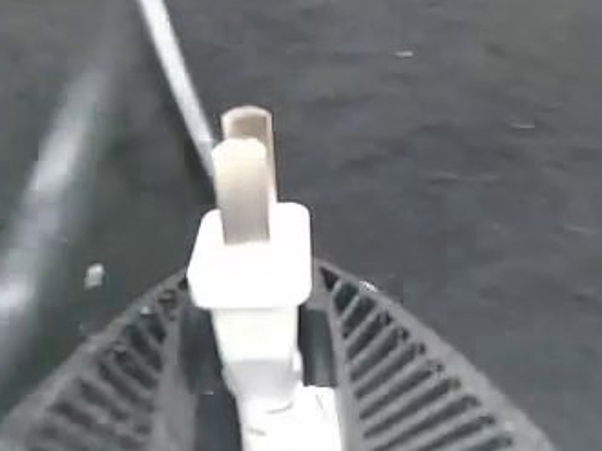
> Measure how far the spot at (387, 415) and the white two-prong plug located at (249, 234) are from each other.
About 2.9 cm
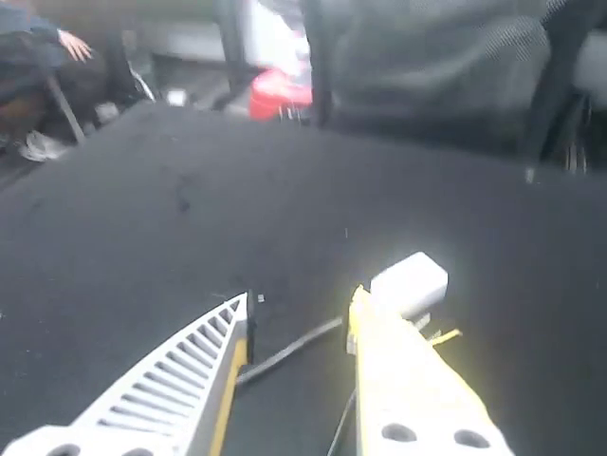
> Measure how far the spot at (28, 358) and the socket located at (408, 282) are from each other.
About 25.4 cm
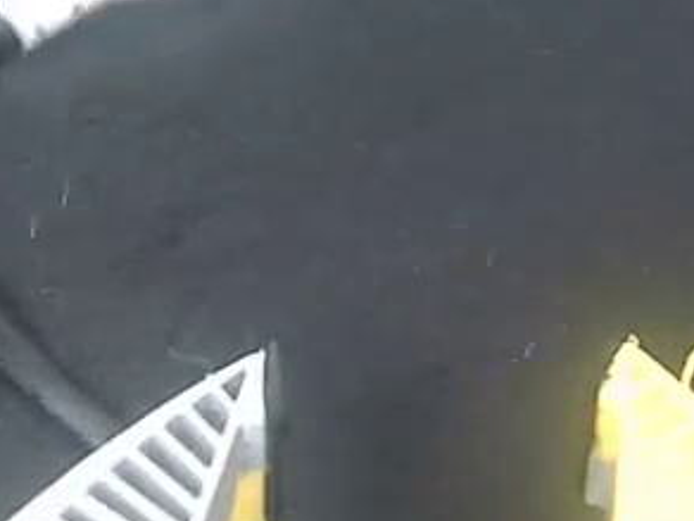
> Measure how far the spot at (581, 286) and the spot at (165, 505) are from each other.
About 11.2 cm
